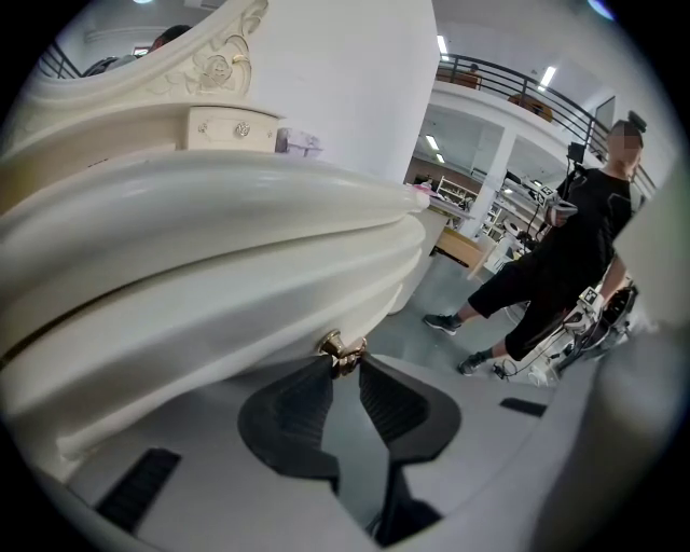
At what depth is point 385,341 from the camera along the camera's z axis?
0.911 meters

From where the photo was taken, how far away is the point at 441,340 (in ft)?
3.365

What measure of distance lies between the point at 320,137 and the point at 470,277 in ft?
3.053

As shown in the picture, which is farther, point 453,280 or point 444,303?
point 453,280

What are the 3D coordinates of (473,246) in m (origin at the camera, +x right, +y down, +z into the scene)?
(0.687, -0.158, 0.725)

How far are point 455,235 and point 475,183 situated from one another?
21.322 feet

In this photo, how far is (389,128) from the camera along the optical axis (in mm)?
729

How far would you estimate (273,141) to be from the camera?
10.21 inches

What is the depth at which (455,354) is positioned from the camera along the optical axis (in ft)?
3.120

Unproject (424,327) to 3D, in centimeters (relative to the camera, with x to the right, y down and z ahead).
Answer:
(58.3, 37.6, 109.1)

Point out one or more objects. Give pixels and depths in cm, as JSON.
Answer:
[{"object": "small round brass knob", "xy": [340, 348], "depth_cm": 10.0}]

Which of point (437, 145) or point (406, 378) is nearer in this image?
point (406, 378)

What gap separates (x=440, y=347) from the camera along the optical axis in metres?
0.971

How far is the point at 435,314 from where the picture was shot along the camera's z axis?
1.243 m

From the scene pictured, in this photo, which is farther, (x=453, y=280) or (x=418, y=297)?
(x=453, y=280)

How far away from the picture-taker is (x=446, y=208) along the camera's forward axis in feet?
1.894

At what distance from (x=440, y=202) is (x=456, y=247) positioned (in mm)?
273

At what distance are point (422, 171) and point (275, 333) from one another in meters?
7.583
